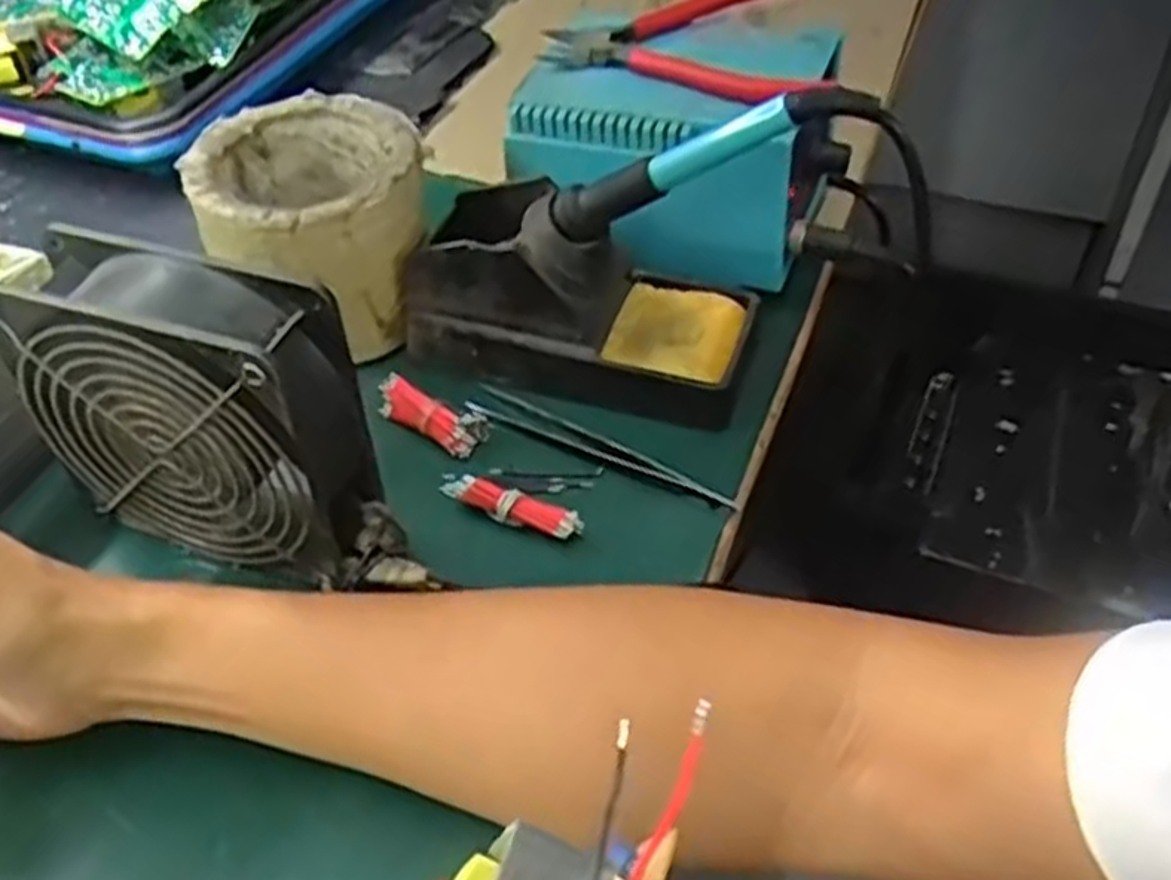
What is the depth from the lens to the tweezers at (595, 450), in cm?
44.4
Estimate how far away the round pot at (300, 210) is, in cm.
48.9
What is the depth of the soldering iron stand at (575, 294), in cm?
46.8
